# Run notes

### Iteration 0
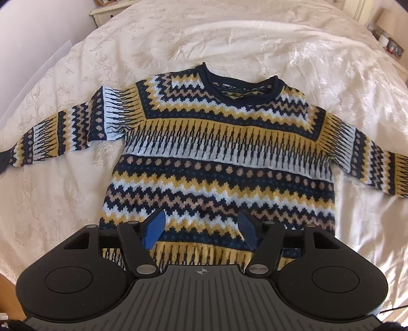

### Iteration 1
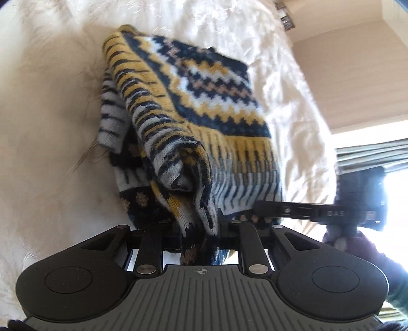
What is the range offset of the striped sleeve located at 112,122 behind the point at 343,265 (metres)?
Around 0.079 m deeper.
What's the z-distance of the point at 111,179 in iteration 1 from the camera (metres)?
Looks like 0.138 m.
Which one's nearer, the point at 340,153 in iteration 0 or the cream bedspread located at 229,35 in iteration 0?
Should be the point at 340,153 in iteration 0.
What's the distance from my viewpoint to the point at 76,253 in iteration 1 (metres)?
It's 0.062 m away.
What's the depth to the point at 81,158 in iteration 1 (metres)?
That's 0.120 m.
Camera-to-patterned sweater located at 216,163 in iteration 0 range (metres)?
0.305 m.
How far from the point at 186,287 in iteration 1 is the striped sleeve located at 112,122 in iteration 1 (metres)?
approx 0.128 m
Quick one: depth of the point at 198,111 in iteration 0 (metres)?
Roughly 0.346 m from the viewpoint.
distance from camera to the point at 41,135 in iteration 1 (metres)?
Approximately 0.098 m.
